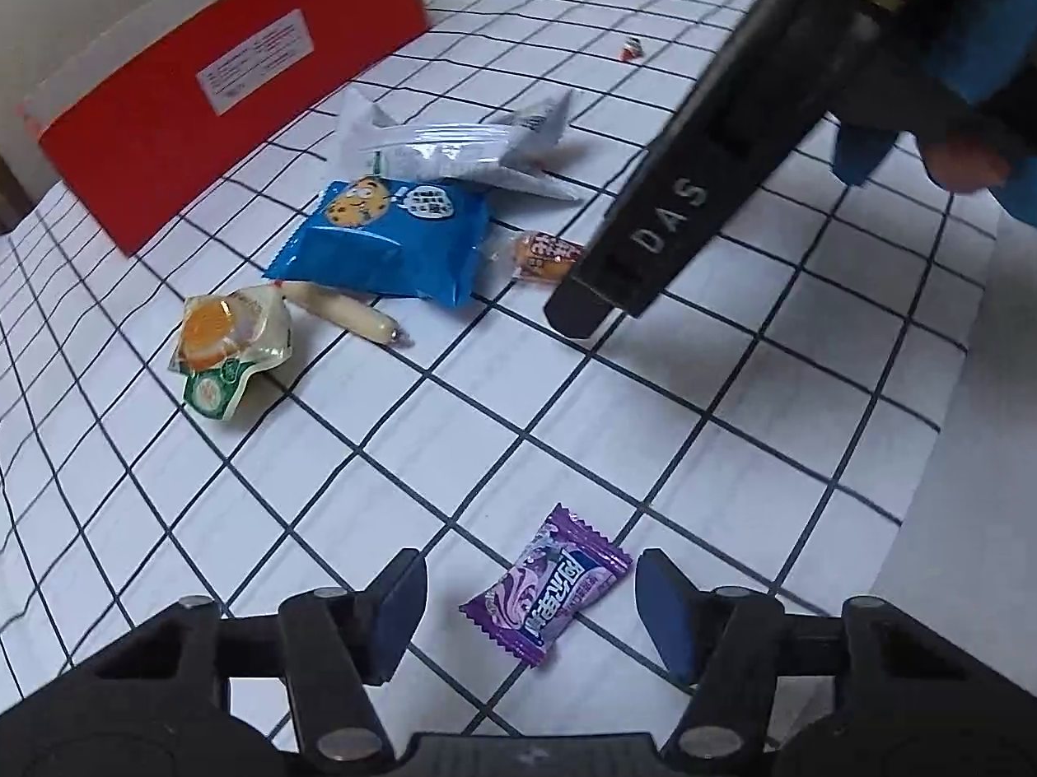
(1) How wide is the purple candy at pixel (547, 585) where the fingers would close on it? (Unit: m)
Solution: Approx. 0.023 m
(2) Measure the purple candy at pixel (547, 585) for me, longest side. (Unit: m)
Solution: Approx. 0.043 m
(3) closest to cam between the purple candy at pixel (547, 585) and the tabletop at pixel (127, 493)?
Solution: The purple candy
